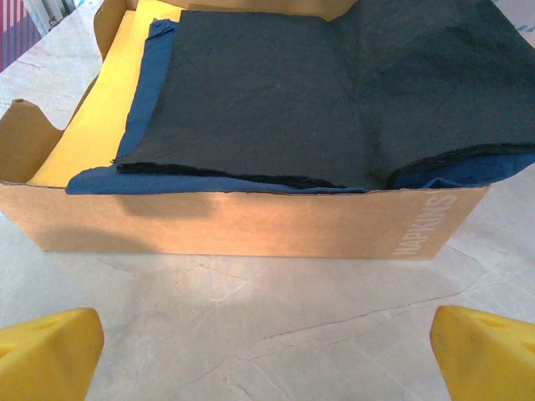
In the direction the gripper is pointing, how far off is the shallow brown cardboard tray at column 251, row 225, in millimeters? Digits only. 57
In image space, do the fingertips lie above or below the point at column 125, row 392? above
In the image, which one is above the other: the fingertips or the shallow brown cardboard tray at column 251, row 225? the shallow brown cardboard tray at column 251, row 225
